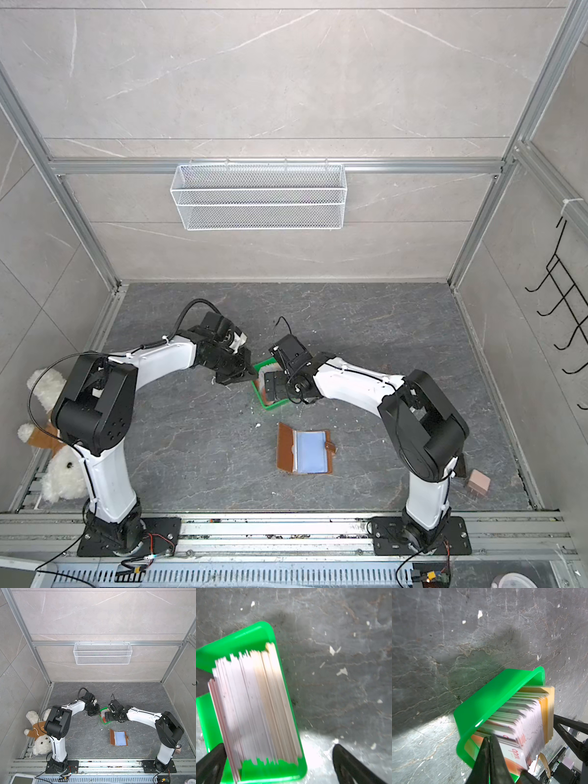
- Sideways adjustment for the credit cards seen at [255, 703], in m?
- Probably 0.019 m left.
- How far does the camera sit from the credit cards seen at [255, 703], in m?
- It's about 0.091 m away.
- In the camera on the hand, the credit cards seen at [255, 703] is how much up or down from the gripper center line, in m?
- Around 0.035 m up, I think.
